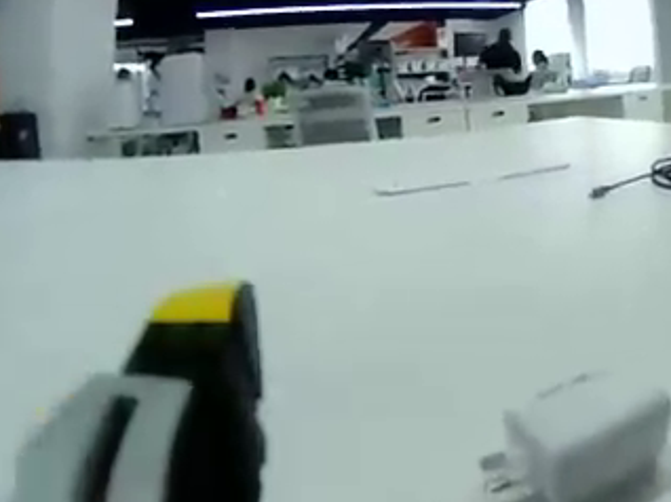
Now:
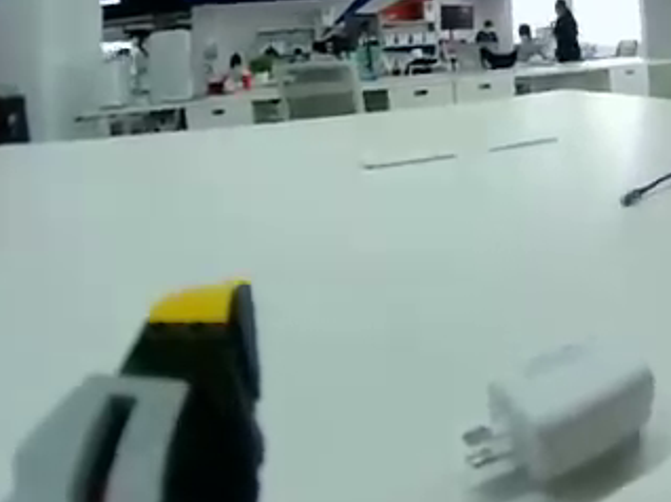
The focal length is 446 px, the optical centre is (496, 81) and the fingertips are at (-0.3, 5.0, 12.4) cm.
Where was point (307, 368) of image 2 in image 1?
[316, 391]
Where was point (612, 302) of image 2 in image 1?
[626, 329]
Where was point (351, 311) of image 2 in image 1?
[362, 337]
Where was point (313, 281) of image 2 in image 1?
[323, 306]
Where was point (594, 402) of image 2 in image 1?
[611, 430]
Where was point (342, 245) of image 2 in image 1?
[354, 272]
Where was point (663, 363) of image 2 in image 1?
out of view
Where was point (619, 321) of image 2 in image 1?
[633, 348]
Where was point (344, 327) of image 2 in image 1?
[355, 353]
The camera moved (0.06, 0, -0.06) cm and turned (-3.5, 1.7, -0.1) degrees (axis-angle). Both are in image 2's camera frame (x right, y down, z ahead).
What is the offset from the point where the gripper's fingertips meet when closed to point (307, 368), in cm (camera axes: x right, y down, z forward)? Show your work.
In image 1: (316, 391)
Lens distortion: too large to triangulate
Depth ≈ 16.3 cm
Right of the camera ≈ -8.9 cm
Down from the camera ≈ 13.4 cm
Offset = (right, down, depth) − fingertips = (-8.9, 13.4, 16.3) − (-0.3, 5.0, 12.4) = (-8.6, 8.4, 3.9) cm
Between the fingers? no
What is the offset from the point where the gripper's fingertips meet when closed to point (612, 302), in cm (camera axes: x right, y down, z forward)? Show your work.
In image 1: (626, 329)
Lens distortion: too large to triangulate
Depth ≈ 21.8 cm
Right of the camera ≈ 6.4 cm
Down from the camera ≈ 12.2 cm
Offset = (right, down, depth) − fingertips = (6.4, 12.2, 21.8) − (-0.3, 5.0, 12.4) = (6.7, 7.2, 9.4) cm
Between the fingers? no
